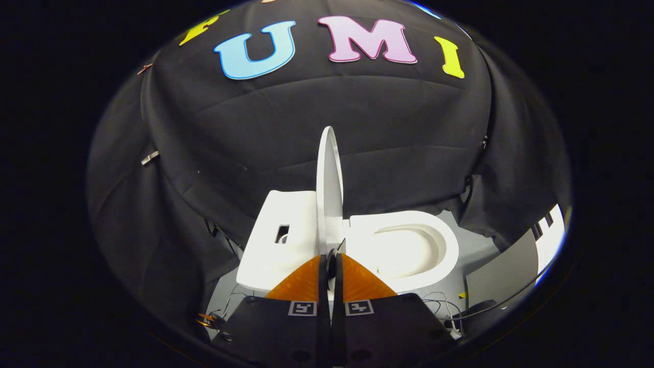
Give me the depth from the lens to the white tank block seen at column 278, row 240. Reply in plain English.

In camera coordinates, the white tank block seen at column 278, row 240 has a depth of 40.0 cm.

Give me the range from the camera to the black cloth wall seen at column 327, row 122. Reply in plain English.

Seen from the camera, the black cloth wall seen at column 327, row 122 lies at a depth of 60.5 cm.

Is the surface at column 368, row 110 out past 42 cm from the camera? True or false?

true

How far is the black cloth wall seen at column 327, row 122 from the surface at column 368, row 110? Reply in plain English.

The real-world distance between the black cloth wall seen at column 327, row 122 and the surface at column 368, row 110 is approximately 17.6 cm.

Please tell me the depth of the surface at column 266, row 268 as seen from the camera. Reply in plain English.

The camera is separated from the surface at column 266, row 268 by 32.1 cm.

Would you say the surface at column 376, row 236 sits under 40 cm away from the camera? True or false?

false

